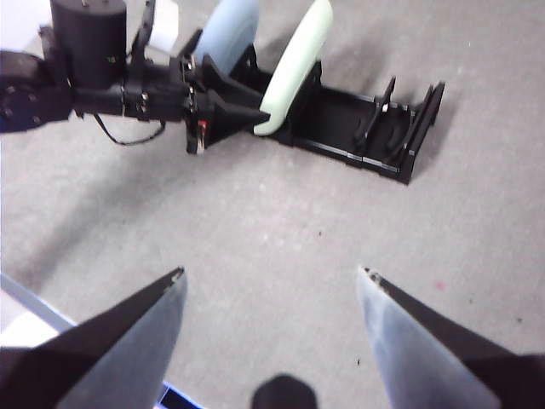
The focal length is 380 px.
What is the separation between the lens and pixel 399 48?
634mm

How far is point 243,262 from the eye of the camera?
20.60 inches

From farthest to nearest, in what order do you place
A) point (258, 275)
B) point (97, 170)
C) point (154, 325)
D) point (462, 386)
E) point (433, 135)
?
point (97, 170) > point (433, 135) > point (258, 275) > point (154, 325) > point (462, 386)

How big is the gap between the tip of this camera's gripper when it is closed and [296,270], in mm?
378

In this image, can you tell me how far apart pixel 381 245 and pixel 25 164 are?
0.620m

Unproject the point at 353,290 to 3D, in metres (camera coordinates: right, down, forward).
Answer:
(0.093, 0.109, 0.481)

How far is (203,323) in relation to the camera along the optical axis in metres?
0.498

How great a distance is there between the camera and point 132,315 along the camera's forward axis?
0.302 ft

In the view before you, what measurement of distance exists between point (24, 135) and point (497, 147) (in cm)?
79.1

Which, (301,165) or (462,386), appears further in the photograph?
(301,165)

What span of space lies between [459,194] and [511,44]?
10.88 inches

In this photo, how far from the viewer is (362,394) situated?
430 mm

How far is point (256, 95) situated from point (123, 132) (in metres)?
0.324

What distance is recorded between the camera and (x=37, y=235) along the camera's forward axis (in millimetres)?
606

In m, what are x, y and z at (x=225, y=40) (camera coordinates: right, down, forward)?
(-0.073, -0.220, 0.520)

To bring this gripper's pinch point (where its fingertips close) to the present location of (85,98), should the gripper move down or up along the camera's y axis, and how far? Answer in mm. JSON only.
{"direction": "up", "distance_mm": 131}

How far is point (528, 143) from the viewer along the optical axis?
519 millimetres

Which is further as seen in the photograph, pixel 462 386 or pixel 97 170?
pixel 97 170

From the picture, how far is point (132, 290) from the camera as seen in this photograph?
21.06 inches

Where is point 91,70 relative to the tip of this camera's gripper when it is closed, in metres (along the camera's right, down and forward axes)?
(-0.179, -0.153, 0.234)

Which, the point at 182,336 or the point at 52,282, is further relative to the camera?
the point at 52,282

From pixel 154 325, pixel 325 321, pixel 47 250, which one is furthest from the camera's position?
pixel 47 250

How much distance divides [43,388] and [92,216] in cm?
60.1

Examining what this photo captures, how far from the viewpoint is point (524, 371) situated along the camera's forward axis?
0.061m

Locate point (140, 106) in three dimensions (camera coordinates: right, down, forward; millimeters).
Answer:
(-144, -100, 400)

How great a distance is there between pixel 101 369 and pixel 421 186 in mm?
505

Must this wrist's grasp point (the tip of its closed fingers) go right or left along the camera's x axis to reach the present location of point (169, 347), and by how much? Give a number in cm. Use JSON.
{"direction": "left", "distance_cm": 3.1}
